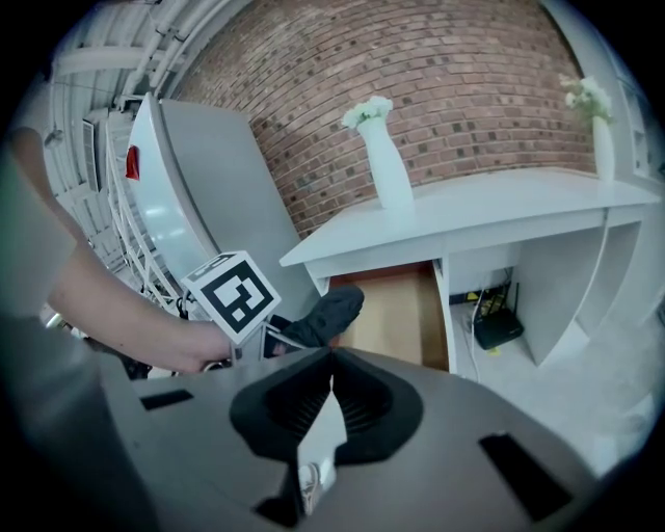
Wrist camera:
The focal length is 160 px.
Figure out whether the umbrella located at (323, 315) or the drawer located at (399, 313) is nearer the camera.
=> umbrella
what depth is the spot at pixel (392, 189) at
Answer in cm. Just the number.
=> 37.2
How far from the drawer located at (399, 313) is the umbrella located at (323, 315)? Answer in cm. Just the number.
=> 24.7
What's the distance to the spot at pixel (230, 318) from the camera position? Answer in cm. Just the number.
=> 11.8
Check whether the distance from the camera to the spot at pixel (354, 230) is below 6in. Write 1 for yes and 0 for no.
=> 0
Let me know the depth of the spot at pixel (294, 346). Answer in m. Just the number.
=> 0.168
